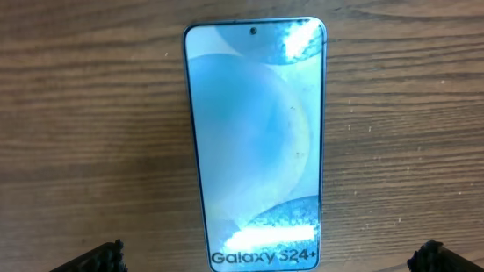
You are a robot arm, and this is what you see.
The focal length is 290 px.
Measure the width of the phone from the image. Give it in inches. 2.9 in
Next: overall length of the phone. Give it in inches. 6.1 in
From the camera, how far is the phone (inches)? 5.9 in
